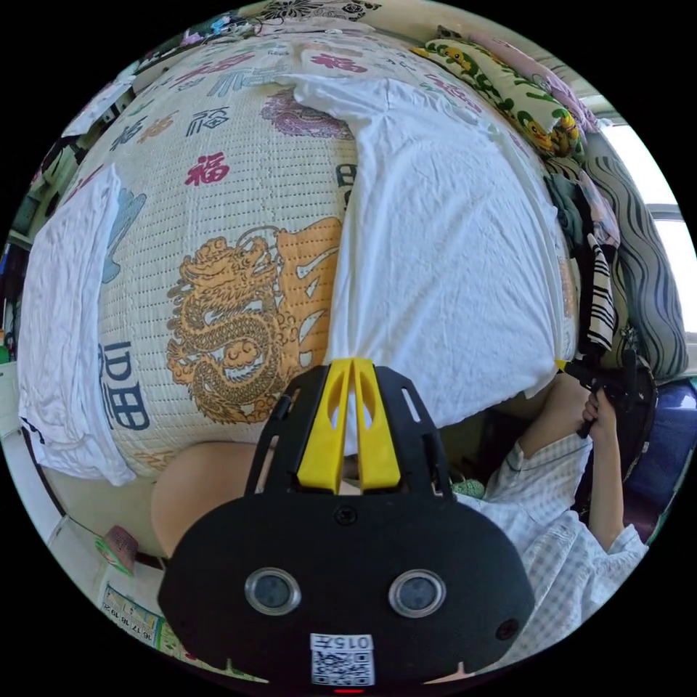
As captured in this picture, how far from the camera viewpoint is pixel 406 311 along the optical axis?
7.75 inches

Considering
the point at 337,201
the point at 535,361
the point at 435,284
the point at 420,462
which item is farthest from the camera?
the point at 535,361

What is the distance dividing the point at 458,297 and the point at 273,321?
0.199 metres

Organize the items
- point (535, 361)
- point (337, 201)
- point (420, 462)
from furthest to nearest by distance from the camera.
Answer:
1. point (535, 361)
2. point (337, 201)
3. point (420, 462)

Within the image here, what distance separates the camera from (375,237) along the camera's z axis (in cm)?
17.7

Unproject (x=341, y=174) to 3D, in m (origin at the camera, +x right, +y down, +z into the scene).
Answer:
(-0.011, -0.193, 0.167)

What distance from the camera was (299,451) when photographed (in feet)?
0.223

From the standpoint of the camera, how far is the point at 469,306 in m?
0.219

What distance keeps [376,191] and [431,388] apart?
22.2cm

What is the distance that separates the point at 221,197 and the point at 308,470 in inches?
9.09

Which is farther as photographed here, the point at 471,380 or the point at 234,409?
the point at 471,380

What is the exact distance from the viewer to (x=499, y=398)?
282mm

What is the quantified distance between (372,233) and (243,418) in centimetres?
21.0

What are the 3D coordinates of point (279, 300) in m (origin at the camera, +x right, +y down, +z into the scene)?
(-0.062, -0.046, 0.165)

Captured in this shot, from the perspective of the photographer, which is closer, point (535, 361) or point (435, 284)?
point (435, 284)

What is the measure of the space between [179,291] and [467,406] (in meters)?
0.358

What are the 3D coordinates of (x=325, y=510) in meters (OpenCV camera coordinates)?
(-0.007, 0.043, 0.047)

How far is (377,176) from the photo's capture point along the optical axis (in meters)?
0.165

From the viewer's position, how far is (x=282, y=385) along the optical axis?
0.171m

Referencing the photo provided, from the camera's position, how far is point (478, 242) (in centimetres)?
21.9

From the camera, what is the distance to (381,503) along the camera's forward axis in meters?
0.048

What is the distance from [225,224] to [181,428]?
0.631ft
